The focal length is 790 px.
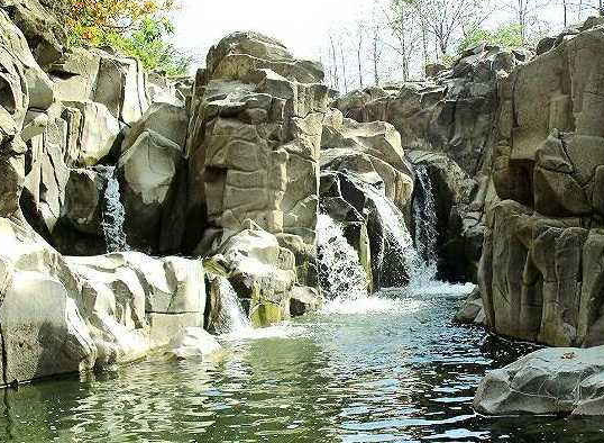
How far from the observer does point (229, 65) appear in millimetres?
26323

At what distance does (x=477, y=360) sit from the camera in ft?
42.0

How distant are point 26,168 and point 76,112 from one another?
476 centimetres

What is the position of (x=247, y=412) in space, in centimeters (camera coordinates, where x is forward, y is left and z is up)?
(957, 67, -233)

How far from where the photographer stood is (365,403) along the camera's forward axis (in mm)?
9955

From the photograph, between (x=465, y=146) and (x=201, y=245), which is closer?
(x=201, y=245)

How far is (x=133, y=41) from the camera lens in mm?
40188

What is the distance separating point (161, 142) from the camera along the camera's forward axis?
23.7 m

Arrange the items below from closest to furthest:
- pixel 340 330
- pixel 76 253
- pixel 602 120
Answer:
pixel 602 120 < pixel 340 330 < pixel 76 253

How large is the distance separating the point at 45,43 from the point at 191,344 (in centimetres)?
920

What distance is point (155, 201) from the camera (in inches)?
899

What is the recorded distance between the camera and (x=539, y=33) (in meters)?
55.7

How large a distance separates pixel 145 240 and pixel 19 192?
9.51 m

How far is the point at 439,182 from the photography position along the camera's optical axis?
33.2m

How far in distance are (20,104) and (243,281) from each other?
672 centimetres

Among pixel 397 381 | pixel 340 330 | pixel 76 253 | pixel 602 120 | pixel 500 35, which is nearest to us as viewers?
pixel 397 381

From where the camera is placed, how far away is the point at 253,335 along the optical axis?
666 inches

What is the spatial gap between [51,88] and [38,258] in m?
4.72

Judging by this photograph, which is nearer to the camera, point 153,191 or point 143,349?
point 143,349

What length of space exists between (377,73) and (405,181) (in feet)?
120

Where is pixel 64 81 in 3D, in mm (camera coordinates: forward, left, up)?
(24817, 7402, 4354)

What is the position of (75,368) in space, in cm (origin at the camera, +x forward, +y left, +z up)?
(1212, 348, -226)
